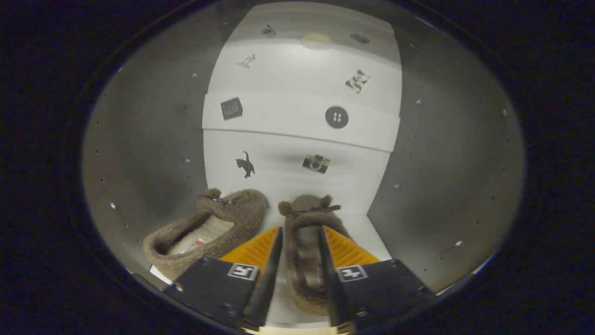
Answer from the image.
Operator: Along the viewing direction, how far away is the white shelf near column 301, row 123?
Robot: about 221 mm
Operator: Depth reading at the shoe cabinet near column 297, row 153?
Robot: about 240 mm
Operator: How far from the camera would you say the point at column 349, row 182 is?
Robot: about 260 mm
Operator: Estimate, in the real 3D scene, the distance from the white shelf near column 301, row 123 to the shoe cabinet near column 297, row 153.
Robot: about 54 mm
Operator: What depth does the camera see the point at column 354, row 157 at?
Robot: about 241 mm
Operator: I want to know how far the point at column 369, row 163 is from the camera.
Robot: about 244 mm
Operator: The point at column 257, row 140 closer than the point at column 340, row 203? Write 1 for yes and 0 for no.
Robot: 1
